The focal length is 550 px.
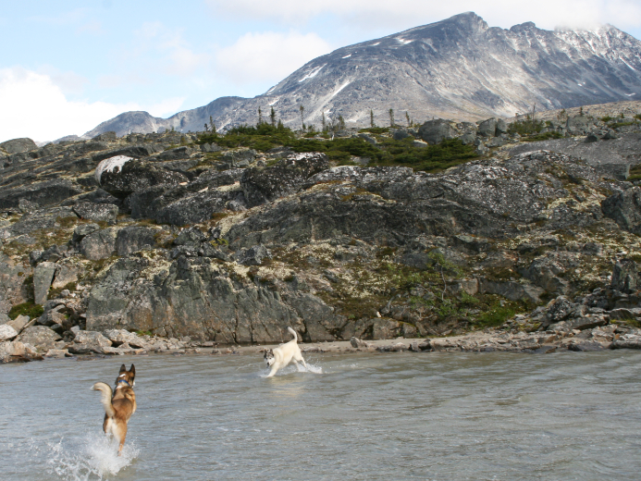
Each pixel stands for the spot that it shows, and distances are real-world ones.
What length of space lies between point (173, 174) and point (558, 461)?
38.9 meters

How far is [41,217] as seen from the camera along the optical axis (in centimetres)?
3587

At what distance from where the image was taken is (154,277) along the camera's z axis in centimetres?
2769

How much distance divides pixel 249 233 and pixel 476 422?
2336 centimetres

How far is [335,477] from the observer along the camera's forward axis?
7.16 m

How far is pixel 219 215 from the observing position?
1415 inches

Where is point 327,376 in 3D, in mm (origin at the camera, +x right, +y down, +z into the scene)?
(197, 3921, 15863)

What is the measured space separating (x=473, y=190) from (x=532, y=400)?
2174cm

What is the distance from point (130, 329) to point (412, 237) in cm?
1551

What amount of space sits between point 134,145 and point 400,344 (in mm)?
41777

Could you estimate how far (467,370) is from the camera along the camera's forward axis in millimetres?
16121

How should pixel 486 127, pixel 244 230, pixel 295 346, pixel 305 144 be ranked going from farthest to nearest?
1. pixel 486 127
2. pixel 305 144
3. pixel 244 230
4. pixel 295 346

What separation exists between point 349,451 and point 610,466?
3.40m

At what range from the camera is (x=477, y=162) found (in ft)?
116

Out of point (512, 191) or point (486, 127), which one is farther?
point (486, 127)

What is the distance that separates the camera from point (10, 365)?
66.5ft

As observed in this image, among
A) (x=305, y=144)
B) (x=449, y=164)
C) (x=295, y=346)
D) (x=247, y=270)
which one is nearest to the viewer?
(x=295, y=346)

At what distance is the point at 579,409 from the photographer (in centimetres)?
1063

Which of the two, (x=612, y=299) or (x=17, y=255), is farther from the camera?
(x=17, y=255)

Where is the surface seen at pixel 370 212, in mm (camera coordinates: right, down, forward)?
(2769, -1587, 31276)

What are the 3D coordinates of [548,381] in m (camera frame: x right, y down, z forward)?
(5.49, 3.41, 13.75)

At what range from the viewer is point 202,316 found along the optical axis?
84.9 feet

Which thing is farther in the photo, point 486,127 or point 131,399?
point 486,127
